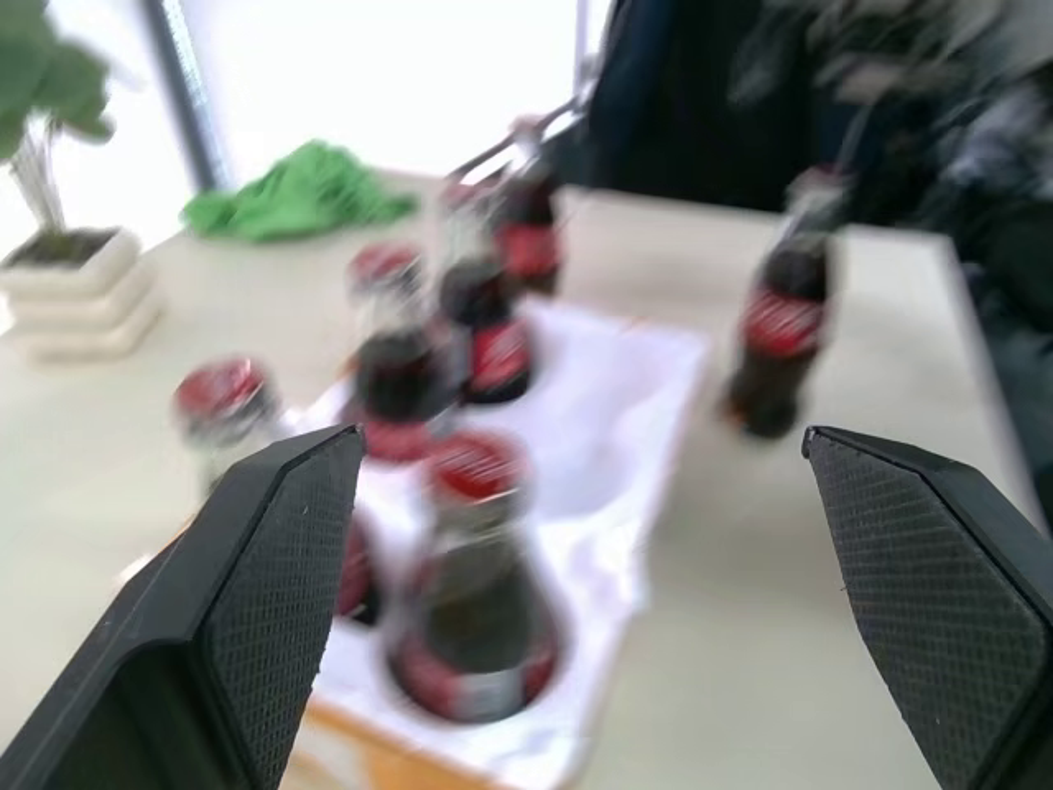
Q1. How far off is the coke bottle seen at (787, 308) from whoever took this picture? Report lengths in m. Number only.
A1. 0.389

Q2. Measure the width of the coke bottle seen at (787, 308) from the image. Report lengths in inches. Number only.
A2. 1.8

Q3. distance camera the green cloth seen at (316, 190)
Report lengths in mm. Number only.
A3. 720

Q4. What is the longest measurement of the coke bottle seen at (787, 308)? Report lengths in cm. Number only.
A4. 16.0

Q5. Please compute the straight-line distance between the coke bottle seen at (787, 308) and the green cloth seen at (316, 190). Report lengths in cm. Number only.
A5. 53.7

